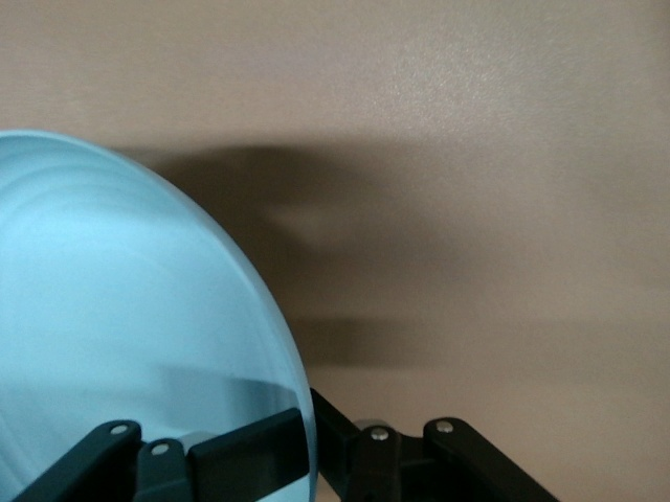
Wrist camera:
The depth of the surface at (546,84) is 6.7 inches.
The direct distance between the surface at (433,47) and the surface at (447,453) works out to 6.1 inches.
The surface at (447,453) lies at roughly 4.0 inches from the camera.
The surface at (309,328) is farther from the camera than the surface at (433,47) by 1.6 inches.
